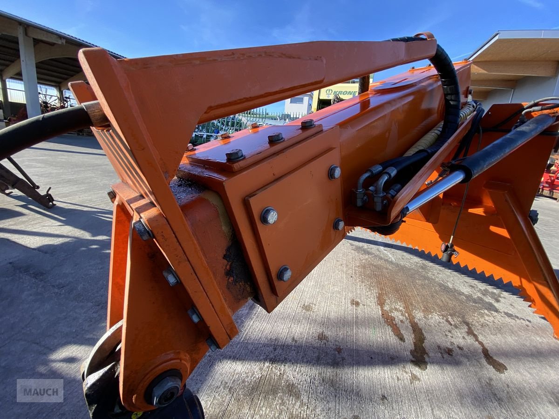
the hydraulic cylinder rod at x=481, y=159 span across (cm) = 6.1
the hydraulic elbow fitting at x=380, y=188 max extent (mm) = 128
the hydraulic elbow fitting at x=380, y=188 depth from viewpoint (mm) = 865
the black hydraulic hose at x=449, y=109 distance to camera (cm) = 108.7
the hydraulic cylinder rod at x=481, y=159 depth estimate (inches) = 38.8
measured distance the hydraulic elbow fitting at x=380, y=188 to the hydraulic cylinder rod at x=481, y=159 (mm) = 387
